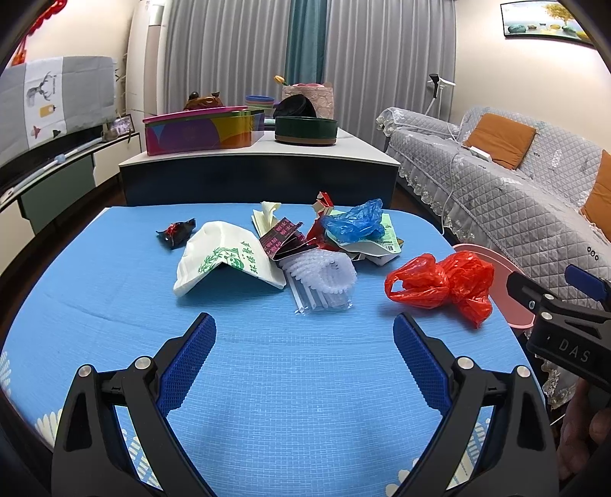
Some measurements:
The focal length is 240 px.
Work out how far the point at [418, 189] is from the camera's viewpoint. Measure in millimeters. About 1189 millimeters from the camera.
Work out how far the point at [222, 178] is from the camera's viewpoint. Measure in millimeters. About 402 millimeters from the camera.
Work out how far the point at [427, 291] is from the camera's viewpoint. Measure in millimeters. About 217 millimeters from the camera.
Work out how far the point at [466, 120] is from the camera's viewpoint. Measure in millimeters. About 1398 millimeters from the camera.
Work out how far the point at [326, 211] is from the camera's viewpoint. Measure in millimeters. About 295 millimeters from the camera.
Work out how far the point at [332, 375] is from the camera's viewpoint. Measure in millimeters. About 175 millimeters from the camera.
